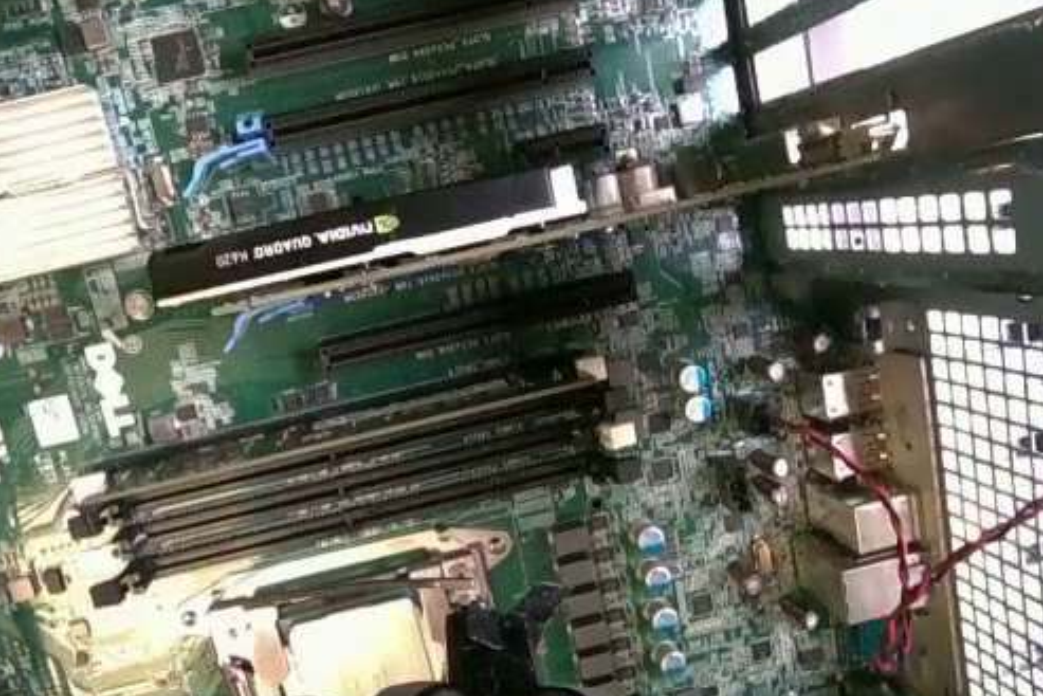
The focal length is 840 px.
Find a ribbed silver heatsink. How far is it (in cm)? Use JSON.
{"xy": [45, 182], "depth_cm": 21.4}
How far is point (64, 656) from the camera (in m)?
0.25
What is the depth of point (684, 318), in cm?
24.3
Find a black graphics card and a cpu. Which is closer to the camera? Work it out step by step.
Black graphics card: at (362, 242), depth ≈ 16.3 cm
Cpu: at (350, 665), depth ≈ 24.5 cm
Comparison: 16.3 < 24.5
Closer to the camera: black graphics card
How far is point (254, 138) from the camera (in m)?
0.21
